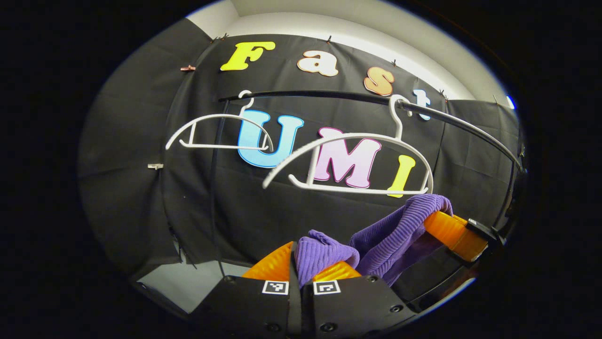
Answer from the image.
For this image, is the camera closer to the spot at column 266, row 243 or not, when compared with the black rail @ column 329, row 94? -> No.
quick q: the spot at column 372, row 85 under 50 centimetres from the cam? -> No.
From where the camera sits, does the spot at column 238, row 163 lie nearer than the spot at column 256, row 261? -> Yes.
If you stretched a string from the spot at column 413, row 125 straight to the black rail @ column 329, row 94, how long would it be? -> 79.9 centimetres.
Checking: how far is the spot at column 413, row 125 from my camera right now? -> 70.3 centimetres.
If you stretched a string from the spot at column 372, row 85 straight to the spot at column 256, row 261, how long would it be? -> 152.6 centimetres.
